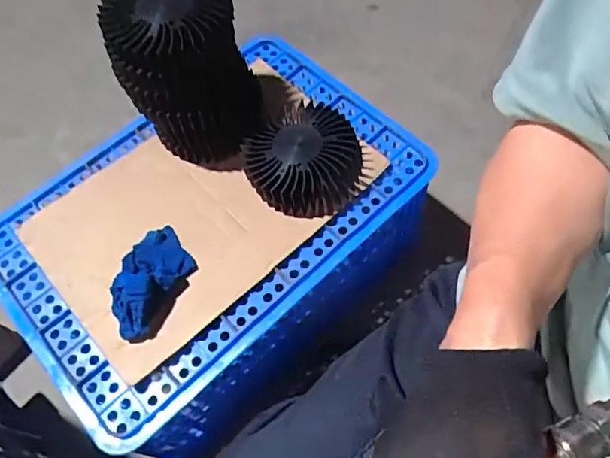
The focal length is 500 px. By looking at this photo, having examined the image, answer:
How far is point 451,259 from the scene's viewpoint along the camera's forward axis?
902 millimetres

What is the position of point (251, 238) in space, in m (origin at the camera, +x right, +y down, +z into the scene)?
(-0.074, 0.014, 0.696)

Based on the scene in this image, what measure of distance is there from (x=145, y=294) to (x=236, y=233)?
0.16m

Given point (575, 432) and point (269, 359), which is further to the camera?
point (269, 359)

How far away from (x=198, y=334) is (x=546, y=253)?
468mm

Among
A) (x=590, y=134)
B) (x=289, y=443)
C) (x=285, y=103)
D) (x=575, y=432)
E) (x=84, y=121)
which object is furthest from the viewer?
(x=84, y=121)

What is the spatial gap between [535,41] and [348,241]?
0.40 m

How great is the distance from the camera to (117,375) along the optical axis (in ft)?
2.01

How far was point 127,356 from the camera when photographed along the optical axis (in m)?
0.62

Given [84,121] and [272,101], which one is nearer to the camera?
[272,101]

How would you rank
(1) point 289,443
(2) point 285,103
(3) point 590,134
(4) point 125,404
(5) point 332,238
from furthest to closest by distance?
(2) point 285,103, (5) point 332,238, (4) point 125,404, (1) point 289,443, (3) point 590,134

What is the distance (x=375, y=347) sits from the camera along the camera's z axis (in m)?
0.47

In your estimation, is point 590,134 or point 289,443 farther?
point 289,443

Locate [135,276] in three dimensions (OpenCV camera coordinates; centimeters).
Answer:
(-20.4, 5.7, 61.0)

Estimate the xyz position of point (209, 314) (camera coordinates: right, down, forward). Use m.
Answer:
(-0.124, 0.111, 0.654)

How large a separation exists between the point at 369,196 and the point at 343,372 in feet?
1.01

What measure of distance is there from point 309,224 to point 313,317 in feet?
0.50

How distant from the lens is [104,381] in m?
0.61

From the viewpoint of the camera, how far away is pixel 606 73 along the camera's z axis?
0.878 ft

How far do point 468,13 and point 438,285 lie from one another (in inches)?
32.45

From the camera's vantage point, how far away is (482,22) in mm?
1138

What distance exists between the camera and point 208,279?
670 millimetres

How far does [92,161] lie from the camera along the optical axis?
758 mm
